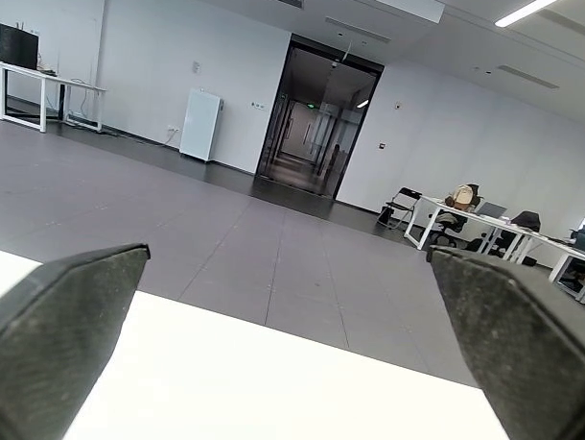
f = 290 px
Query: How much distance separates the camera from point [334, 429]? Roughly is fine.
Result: 28 cm
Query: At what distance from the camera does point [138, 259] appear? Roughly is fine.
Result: 9 cm
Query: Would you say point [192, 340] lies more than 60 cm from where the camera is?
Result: No
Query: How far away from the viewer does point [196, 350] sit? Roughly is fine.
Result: 32 cm
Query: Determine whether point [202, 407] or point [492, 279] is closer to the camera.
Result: Point [492, 279]
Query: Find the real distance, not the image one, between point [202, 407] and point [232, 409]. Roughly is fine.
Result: 3 cm
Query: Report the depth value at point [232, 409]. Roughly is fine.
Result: 27 cm
